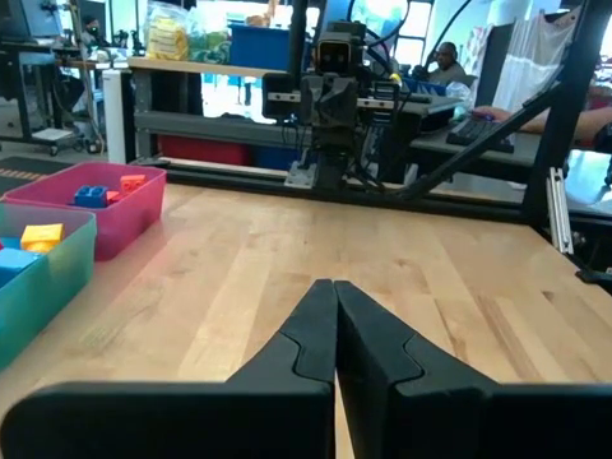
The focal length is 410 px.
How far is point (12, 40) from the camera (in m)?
3.10
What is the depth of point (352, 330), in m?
0.08
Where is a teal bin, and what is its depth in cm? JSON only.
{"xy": [15, 313], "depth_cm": 31.6}
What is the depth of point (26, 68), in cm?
322.7
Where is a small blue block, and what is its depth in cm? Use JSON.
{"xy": [92, 195], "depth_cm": 53.0}
